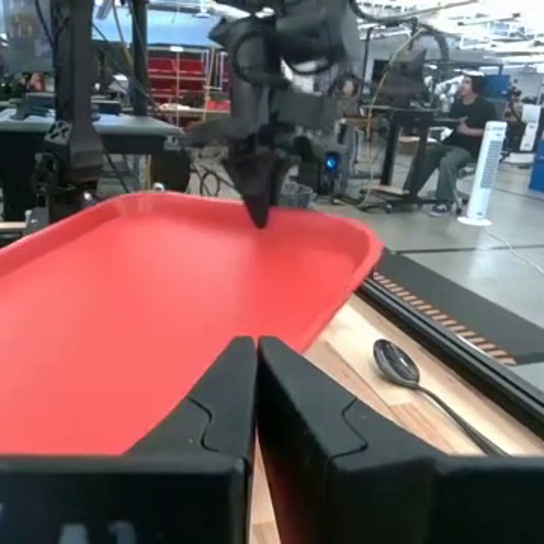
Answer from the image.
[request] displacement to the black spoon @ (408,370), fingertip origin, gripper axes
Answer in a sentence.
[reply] For the tool tip to get to the black spoon @ (408,370), move it 169 millimeters to the right, 179 millimeters down and 286 millimeters forward.
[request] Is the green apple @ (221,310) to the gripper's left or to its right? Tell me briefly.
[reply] I can't spot any green apple.
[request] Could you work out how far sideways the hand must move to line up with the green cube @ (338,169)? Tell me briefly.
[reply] I can't see the green cube here.
